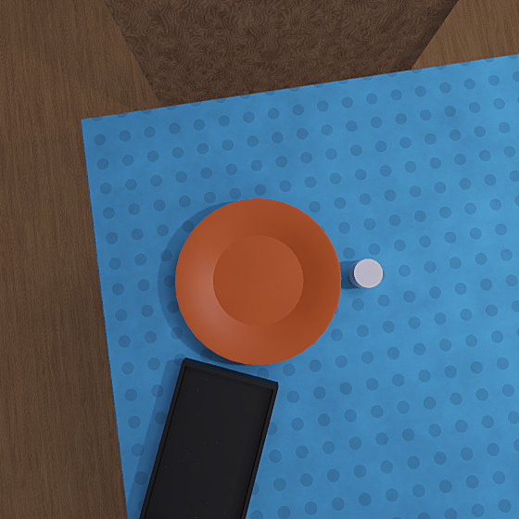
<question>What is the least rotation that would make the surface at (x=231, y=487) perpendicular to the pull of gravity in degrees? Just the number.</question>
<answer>0</answer>
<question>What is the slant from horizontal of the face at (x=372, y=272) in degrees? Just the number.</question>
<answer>0</answer>
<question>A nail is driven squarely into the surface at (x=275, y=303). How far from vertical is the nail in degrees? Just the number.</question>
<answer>0</answer>
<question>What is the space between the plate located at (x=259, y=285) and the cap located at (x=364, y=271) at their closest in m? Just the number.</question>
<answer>0.013</answer>
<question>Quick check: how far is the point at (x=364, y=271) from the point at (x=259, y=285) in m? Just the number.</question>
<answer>0.114</answer>
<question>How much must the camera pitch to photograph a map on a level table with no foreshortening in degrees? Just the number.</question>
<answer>5</answer>
